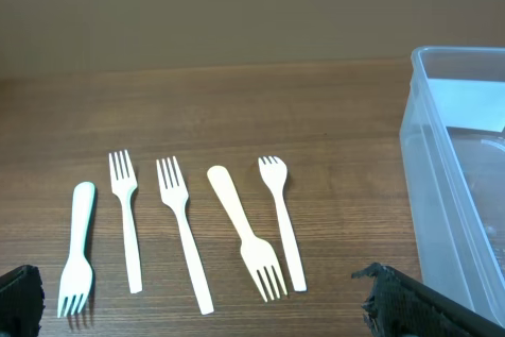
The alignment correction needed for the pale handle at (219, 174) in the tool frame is 1.1 centimeters to the right and 10.5 centimeters down.
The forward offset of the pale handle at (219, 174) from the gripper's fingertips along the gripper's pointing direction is 25.5 centimeters.
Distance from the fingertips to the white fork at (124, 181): 29.4 centimeters.
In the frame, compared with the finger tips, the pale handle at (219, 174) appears higher.
